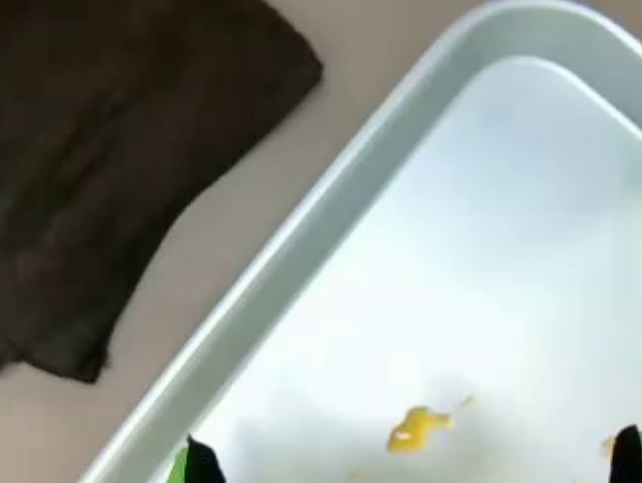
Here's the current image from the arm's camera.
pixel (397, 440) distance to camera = 24.2 cm
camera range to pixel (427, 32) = 27.1 cm
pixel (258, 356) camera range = 24.5 cm
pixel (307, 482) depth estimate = 23.9 cm
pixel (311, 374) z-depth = 24.5 cm
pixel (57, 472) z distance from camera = 23.8 cm
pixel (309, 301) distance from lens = 24.9 cm
